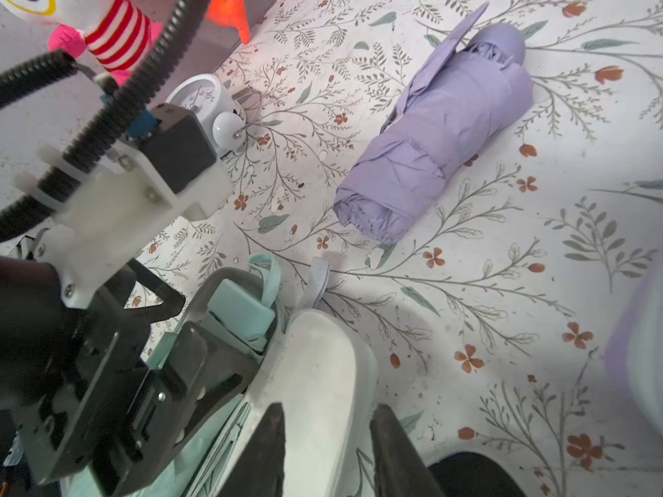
Query: From the wrist camera view, is the lilac umbrella at pixel (467,95) on the gripper's left side? Write 1 for yes and 0 for no.
Result: 0
Query: Gripper frame: the lilac umbrella at pixel (467,95)'s up/down offset from the tool axis? (in cm)
Result: Up: 9 cm.
Query: Would the gripper still be short of the lilac umbrella at pixel (467,95) after advancing 30 cm in the direction it points? Write 1 for yes and 0 for no.
Result: 0
